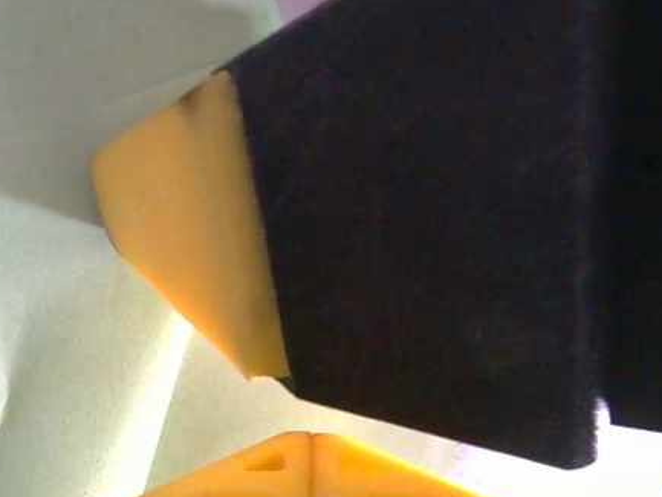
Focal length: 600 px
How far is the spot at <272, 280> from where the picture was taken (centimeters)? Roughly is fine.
about 6 cm
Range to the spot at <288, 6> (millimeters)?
about 105 mm
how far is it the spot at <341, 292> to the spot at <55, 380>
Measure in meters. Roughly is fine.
about 0.05 m
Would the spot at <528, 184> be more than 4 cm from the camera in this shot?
yes
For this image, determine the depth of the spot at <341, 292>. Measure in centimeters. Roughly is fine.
about 6 cm
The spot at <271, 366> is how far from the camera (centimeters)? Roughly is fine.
about 7 cm
